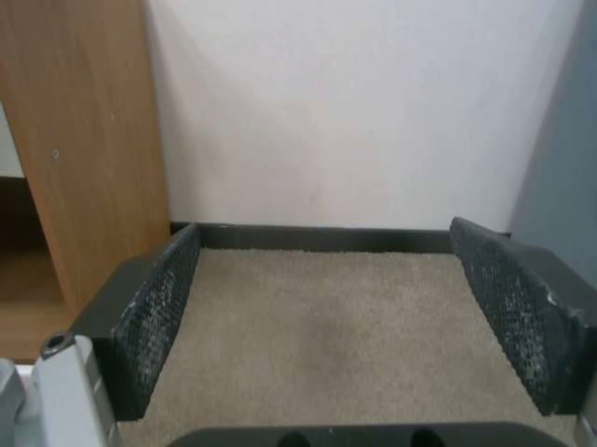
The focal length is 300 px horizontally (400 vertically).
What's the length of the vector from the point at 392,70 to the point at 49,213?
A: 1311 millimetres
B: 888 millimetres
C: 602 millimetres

C: 602 millimetres

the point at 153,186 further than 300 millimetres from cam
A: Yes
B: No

A: Yes

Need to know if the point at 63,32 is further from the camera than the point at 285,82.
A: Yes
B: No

B: No

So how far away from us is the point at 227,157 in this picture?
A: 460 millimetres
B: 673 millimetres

B: 673 millimetres

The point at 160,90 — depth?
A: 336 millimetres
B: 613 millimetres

B: 613 millimetres

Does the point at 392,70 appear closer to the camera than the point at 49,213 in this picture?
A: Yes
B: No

B: No

